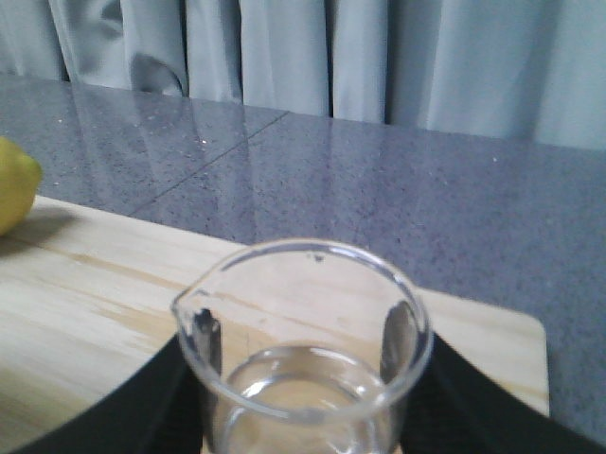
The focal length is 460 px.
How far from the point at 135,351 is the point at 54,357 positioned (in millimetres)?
34

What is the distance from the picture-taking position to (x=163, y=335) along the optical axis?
215 millimetres

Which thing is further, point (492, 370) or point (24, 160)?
point (24, 160)

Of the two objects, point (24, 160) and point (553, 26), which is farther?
point (553, 26)

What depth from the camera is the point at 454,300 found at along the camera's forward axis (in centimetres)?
23.4

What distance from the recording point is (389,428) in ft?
0.284

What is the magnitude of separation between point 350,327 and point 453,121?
1.457 ft

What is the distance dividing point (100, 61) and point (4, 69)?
20.0 centimetres

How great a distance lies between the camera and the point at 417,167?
0.436 metres

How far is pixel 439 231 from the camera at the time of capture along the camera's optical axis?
0.333 m

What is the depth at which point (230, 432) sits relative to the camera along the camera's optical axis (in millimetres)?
84

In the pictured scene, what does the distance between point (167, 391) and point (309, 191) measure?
1.041ft

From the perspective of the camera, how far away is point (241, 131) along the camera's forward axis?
519 millimetres

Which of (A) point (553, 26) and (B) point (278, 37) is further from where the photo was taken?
(B) point (278, 37)

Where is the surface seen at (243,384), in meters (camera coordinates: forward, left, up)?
(0.118, 0.016, -0.043)

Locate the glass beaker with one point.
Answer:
[303,350]

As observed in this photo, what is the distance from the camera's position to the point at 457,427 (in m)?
0.071

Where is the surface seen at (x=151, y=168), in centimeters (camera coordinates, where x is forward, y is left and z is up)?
(42.7, 14.2, 4.4)
